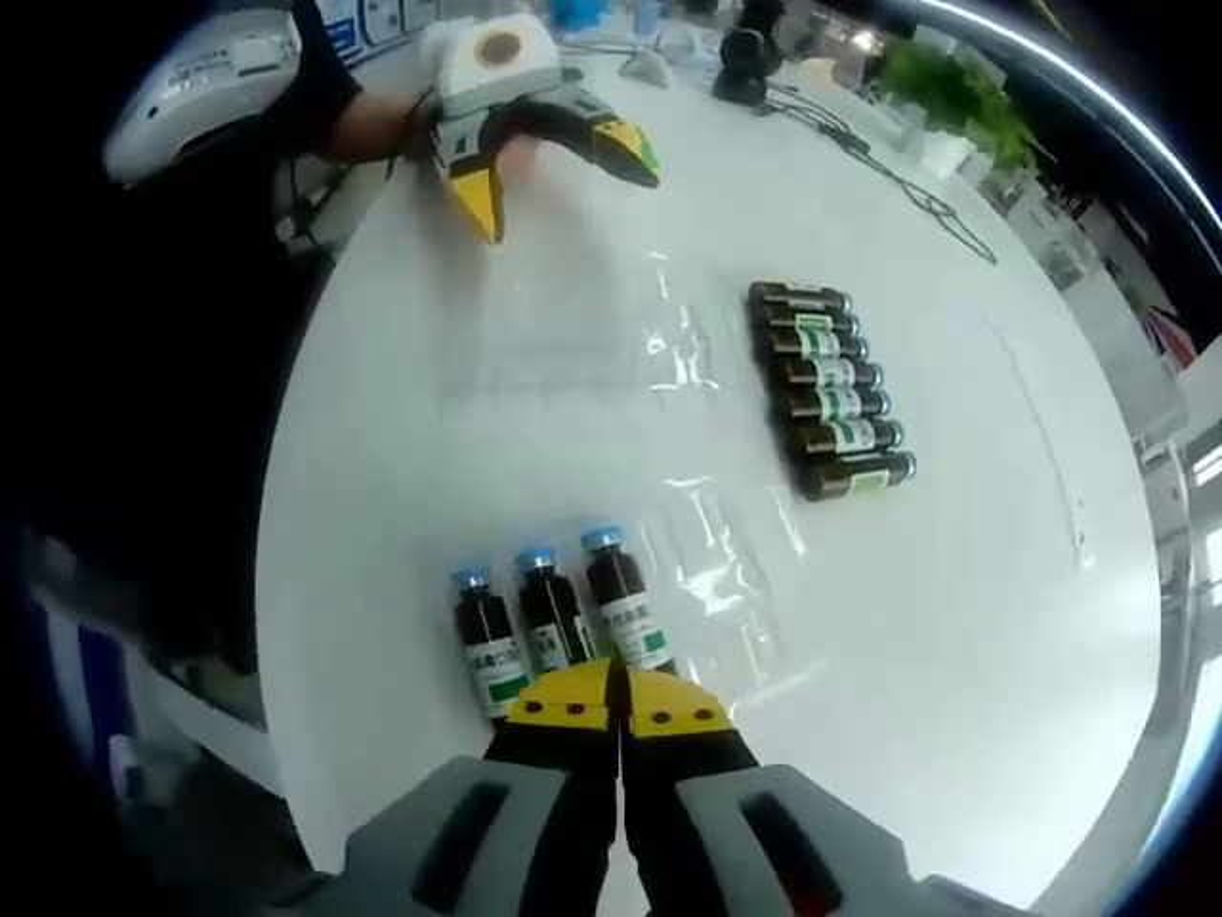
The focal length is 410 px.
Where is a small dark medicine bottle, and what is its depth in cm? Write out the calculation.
Location: (613, 572)
Edge pixels: (601, 615), (645, 597)
Span in pixels = √((645 − 601)² + (615 − 597)²) = 48 px
Physical span ≈ 1.7 cm
Distance = focal length × physical span / span in pixels = 410 × 1.7 / 48 = 14.5 cm
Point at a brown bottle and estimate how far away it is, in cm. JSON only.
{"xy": [837, 438], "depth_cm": 16.7}
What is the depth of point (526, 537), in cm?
15.2
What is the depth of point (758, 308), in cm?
20.2
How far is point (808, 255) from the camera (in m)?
0.25
